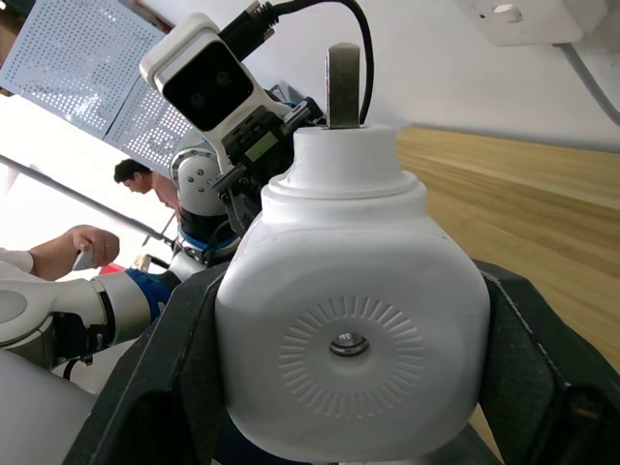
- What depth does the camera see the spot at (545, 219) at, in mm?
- ~416 mm.
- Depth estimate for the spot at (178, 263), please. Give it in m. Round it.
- ~0.38 m.
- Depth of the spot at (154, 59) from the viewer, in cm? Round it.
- ~20 cm.
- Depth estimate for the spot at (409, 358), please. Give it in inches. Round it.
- ~3 in.
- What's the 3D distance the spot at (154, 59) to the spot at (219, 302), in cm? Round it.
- ~17 cm.
